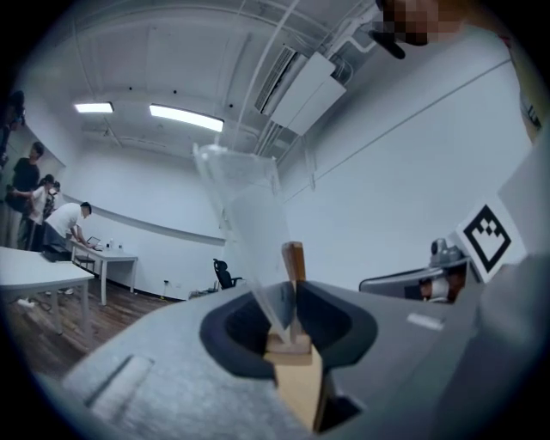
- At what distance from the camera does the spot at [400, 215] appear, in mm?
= 631
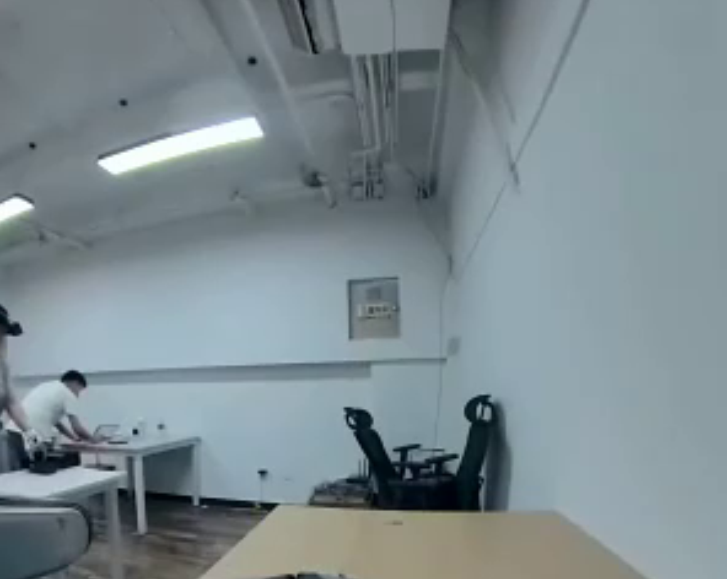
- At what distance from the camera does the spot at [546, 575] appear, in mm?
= 639
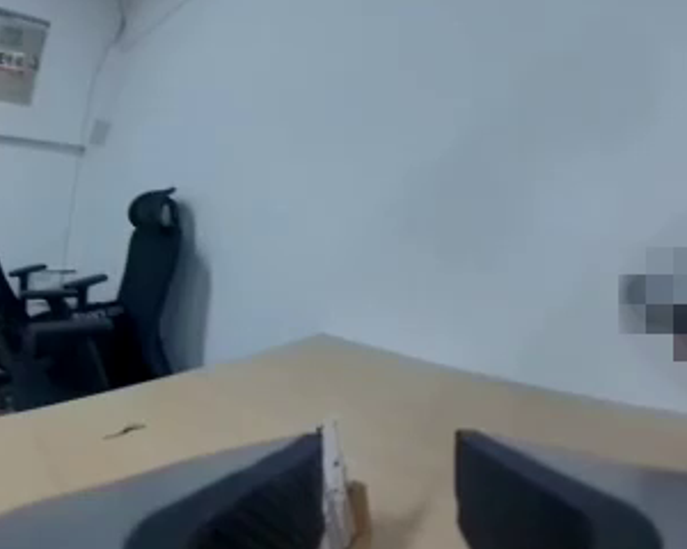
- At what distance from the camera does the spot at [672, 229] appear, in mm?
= 466
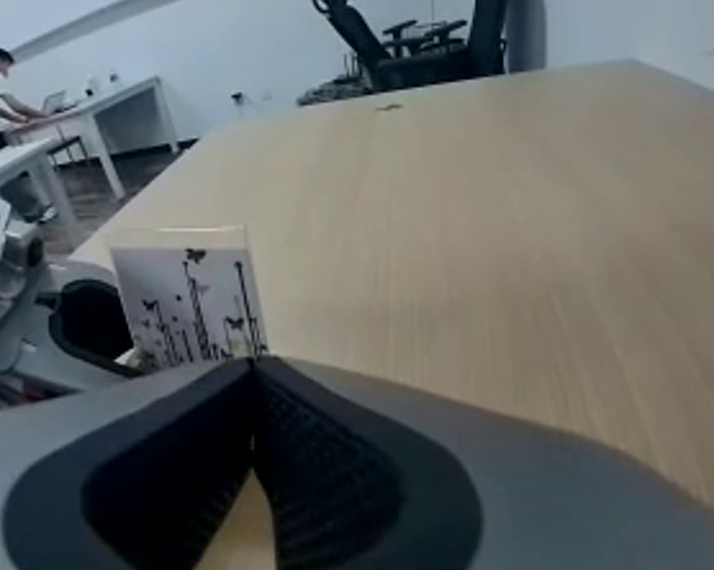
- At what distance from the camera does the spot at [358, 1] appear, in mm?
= 2168
